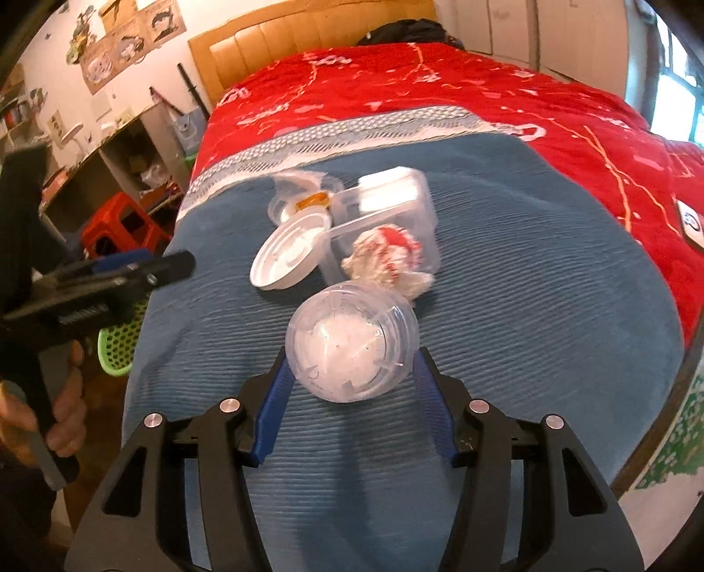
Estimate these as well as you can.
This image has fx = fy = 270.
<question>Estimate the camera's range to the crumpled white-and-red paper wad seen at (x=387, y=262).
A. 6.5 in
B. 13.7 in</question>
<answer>A</answer>
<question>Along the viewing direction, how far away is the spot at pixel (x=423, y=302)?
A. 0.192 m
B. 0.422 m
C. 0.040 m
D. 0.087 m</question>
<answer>A</answer>
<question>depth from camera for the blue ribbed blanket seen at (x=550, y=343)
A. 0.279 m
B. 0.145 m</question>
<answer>B</answer>
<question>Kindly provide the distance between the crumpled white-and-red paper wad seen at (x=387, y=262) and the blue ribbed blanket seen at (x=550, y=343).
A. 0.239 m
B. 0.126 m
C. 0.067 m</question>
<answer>B</answer>
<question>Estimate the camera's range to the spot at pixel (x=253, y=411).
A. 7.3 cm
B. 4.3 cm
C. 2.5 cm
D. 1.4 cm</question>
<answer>A</answer>
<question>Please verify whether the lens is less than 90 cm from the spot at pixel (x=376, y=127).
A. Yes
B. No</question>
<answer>A</answer>
